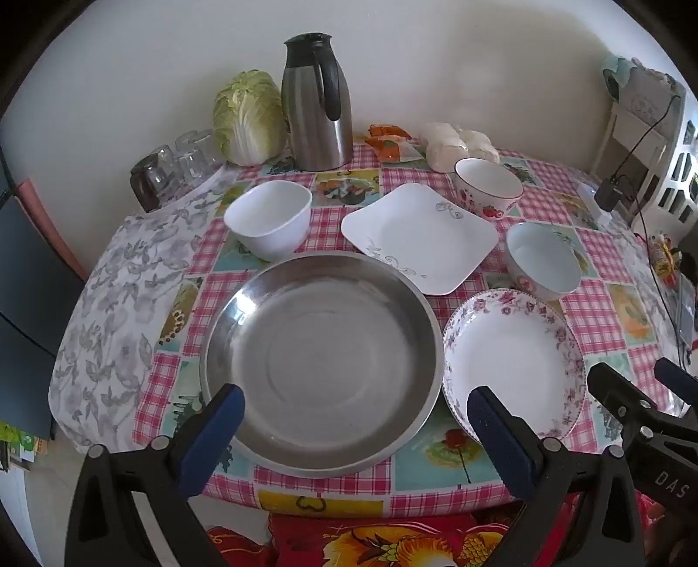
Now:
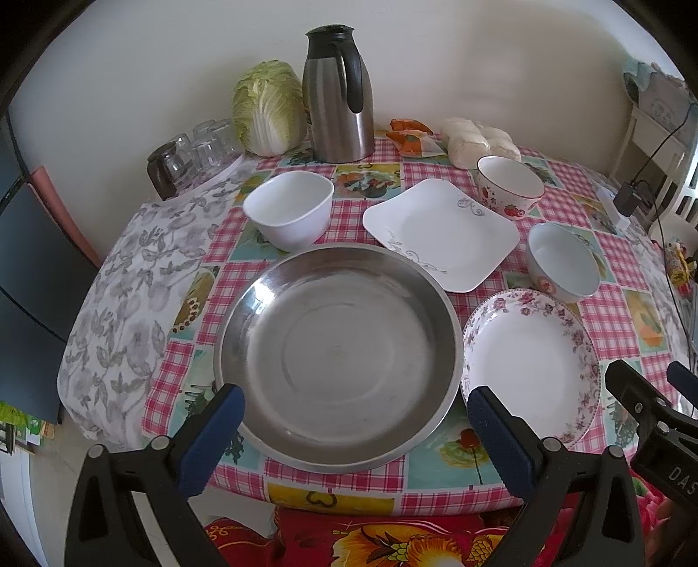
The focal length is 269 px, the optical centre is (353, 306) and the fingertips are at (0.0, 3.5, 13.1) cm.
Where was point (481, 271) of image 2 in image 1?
[460, 273]
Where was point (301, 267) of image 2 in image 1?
[282, 276]
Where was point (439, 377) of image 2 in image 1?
[421, 379]
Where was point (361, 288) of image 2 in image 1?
[342, 294]
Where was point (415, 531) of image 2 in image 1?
[405, 532]
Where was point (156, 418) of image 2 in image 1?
[146, 430]
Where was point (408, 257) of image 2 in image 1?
[387, 262]
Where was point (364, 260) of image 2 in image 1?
[344, 267]
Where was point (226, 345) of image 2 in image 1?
[211, 356]
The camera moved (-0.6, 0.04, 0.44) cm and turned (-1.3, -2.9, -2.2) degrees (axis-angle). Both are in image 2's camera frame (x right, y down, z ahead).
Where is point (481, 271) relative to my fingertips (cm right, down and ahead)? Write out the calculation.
Match in image 1: (460, 273)
Lens distortion: small
With the camera's turn undone = (460, 273) rotated by (1.3, 2.9, 2.2) degrees = (478, 270)
Shift in x = 478 - 481 = -3 px, too small to triangulate
Estimated depth ~ 27.8 cm
Right of the camera ~ 14.5 cm
Down from the camera ~ -4.0 cm
Offset = (right, down, depth) - fingertips = (14.5, -4.0, 27.8) - (0.0, 3.5, 13.1) = (14.5, -7.5, 14.7) cm
Between the fingers? no
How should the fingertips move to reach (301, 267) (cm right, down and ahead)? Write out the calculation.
Match in image 1: (282, 276)
Lens distortion: small
With the camera's turn undone = (282, 276) rotated by (1.3, 2.9, 2.2) degrees = (298, 268)
Shift in x = 298 - 301 = -3 px, too small to triangulate
Estimated depth ~ 30.0 cm
Right of the camera ~ -5.9 cm
Down from the camera ~ -4.5 cm
Offset = (right, down, depth) - fingertips = (-5.9, -4.5, 30.0) - (0.0, 3.5, 13.1) = (-5.9, -8.0, 16.9) cm
Between the fingers? no
